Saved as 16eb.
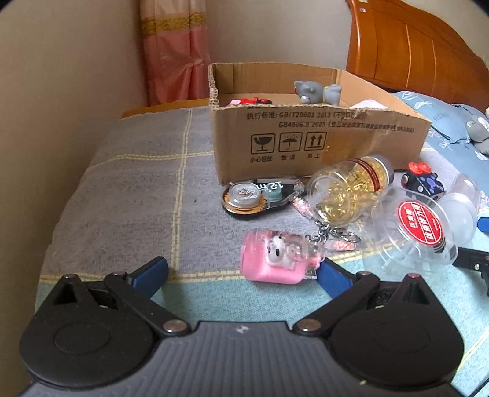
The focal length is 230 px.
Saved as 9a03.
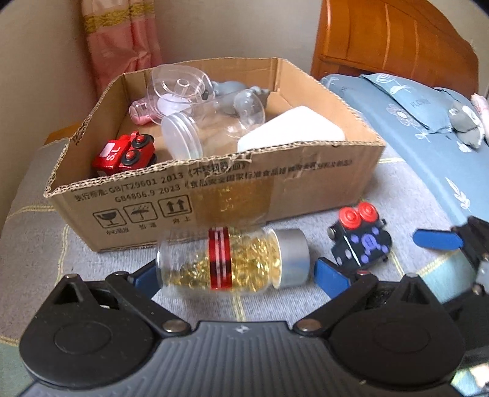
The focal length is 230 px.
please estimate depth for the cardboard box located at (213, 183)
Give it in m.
0.137
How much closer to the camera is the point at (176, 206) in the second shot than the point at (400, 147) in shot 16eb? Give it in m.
0.062
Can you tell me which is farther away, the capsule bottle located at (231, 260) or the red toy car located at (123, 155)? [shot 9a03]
red toy car
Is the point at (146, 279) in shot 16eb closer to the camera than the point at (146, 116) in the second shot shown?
yes
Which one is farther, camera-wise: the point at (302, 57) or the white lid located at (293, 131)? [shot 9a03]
point at (302, 57)
